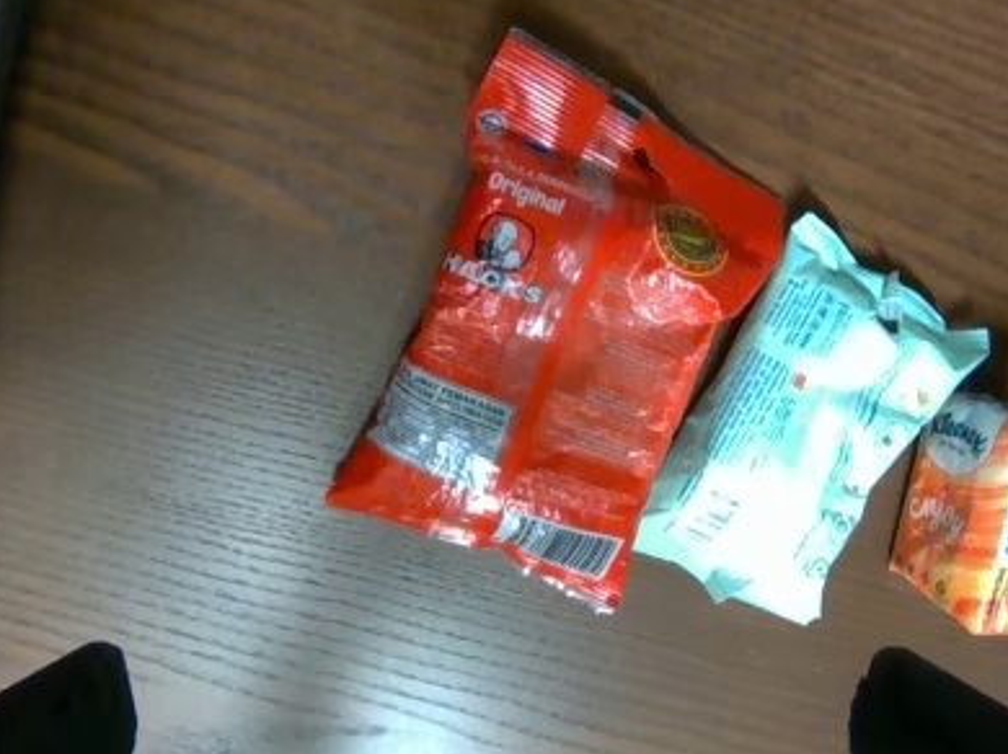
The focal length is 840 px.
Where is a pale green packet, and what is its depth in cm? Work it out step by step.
Location: (846, 370)
Endpoints: (702, 578), (896, 279)
Size in pixels = √((896 − 702)² + (578 − 279)²) = 356 px
Physical size ≈ 12.6 cm
Depth = focal length × physical size / size in pixels = 840 × 12.6 / 356 = 29.7 cm
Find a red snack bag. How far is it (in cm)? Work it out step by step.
Location: (616, 244)
Endpoints: (484, 544), (651, 116)
Size in pixels = √((651 − 484)² + (544 − 116)²) = 459 px
Physical size ≈ 15.0 cm
Depth = focal length × physical size / size in pixels = 840 × 15.0 / 459 = 27.5 cm
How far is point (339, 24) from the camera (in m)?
0.27
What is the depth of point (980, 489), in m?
0.28
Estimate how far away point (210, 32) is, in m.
0.27
